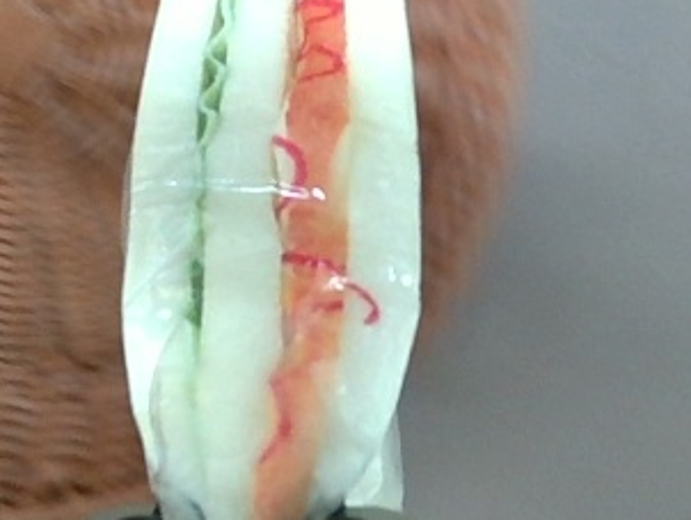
Report the point-to-point distance between the surface at [676, 372] and the surface at [42, 333]. Answer in cm. Tell me briefly. Answer: Around 21.7 cm.
farther from camera: the surface at [129, 202] or the surface at [557, 211]? Tell me briefly. Answer: The surface at [557, 211], I'd say.
Give me the direct distance from the surface at [422, 58] to the surface at [673, 374]. Answer in cm. Tell me briefly. Answer: 15.4 cm or so.
From this vantage point, how far off is the surface at [42, 333] (cm)? Answer in a sentence. Answer: It's 29.5 cm away.
Tell me the distance from the camera to the surface at [495, 81]. Answer in cm. Answer in a sentence. Answer: The surface at [495, 81] sits about 22.5 cm away.
